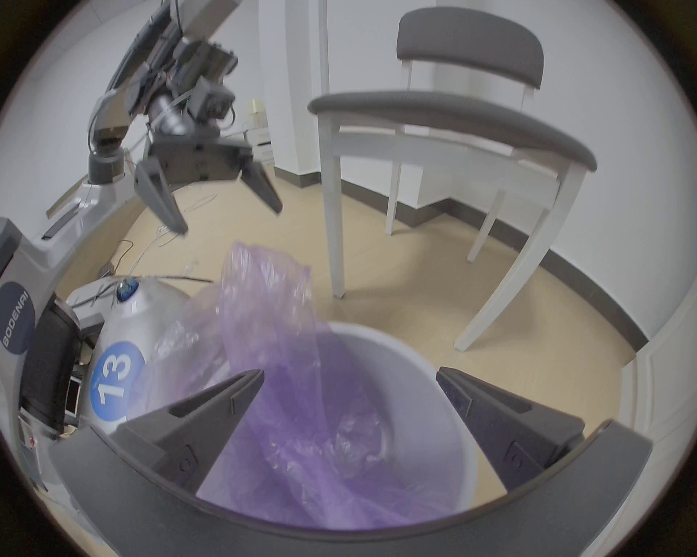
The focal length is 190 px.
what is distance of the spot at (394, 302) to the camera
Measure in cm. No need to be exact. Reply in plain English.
The spot at (394, 302) sits 49 cm from the camera.
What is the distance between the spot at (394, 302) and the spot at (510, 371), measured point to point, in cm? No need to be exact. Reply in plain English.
A straight line from the spot at (394, 302) to the spot at (510, 371) would be 34 cm long.
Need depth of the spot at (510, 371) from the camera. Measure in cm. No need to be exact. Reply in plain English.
The spot at (510, 371) is at a depth of 33 cm.
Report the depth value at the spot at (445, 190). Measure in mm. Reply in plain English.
The depth of the spot at (445, 190) is 760 mm.
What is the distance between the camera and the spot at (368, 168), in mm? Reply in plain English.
The spot at (368, 168) is at a depth of 799 mm.
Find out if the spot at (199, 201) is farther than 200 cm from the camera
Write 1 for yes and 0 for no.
0
